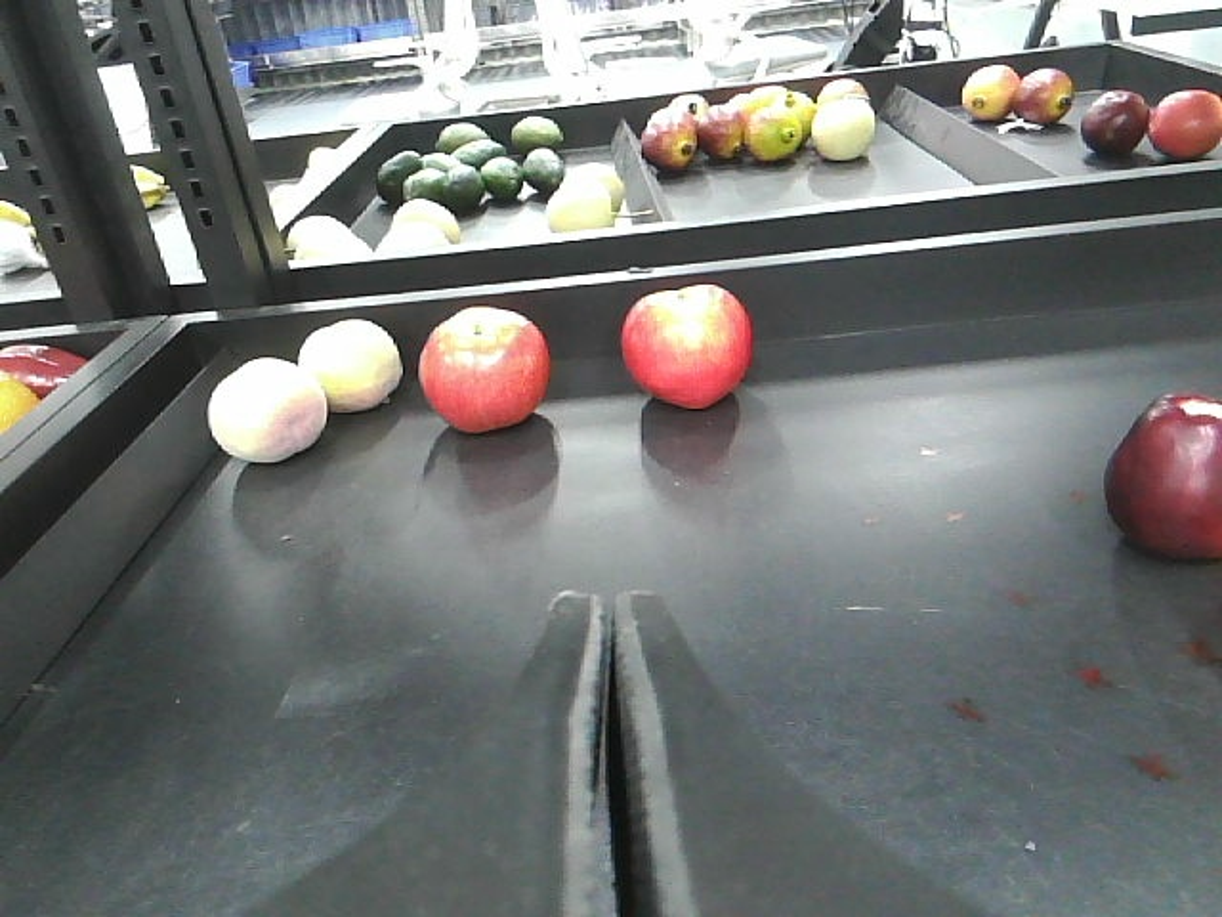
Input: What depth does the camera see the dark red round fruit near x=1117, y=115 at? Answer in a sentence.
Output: Its depth is about 114 cm.
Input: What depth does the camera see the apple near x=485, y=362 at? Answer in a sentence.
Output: Its depth is about 69 cm.
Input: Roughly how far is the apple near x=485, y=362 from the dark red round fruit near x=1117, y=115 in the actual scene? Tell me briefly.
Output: Estimated: 90 cm.
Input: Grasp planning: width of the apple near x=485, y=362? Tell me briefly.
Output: 10 cm or so.
